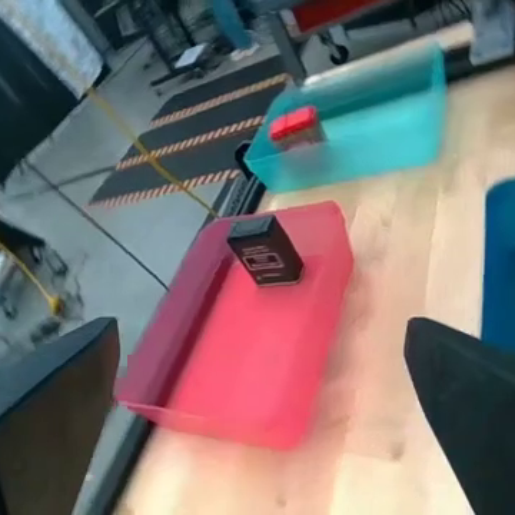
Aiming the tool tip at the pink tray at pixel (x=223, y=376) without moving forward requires 0.4 in to the left and 8.9 in down.
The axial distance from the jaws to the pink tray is 12.7 in.
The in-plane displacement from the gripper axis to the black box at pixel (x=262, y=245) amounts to 1.2 in to the right and 3.9 in down.
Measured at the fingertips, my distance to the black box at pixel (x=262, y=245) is 15.6 in.
